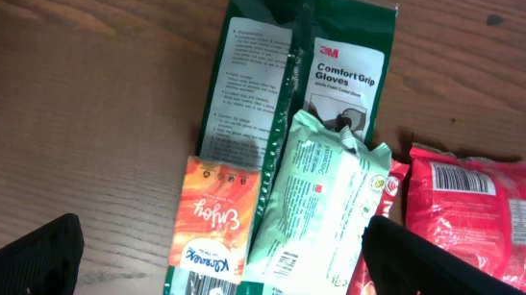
To move the pale green wipes packet at (332,174) onto the spot of the orange tissue packet at (221,184) by the shortest path, which way does it go in the image, right or left?
left
If the image's left-right axis were kept as is, which side of the pale green wipes packet at (332,174) would the orange tissue packet at (221,184) be on: right or left?
left
